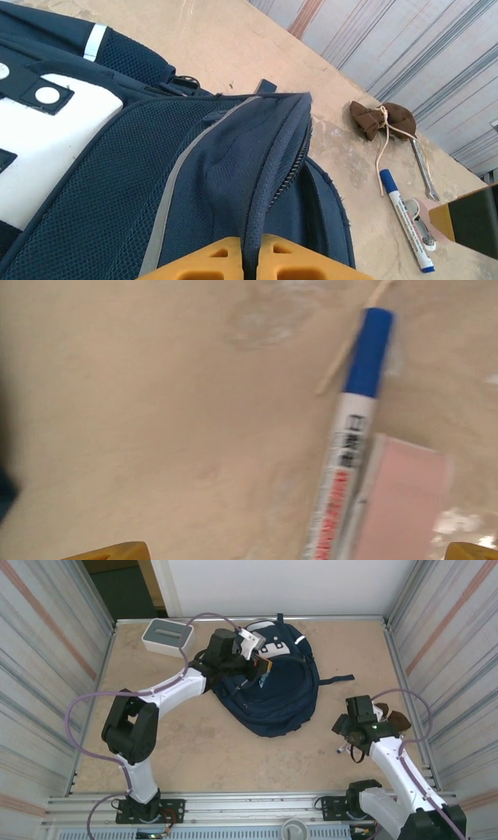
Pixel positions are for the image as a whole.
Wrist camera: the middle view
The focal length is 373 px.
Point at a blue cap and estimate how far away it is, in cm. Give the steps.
Position in the image: (369, 353)
Edge pixels: (360, 394), (380, 308)
Size in the image = sqrt((380 - 360)^2 + (394 - 308)^2) = 88 px
Actual size: about 3.4 cm
Depth = focal length * actual size / size in the image = 373 * 3.4 / 88 = 14.4 cm
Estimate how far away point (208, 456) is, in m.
0.16
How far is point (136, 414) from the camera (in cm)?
16.8
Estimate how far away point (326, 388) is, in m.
0.16
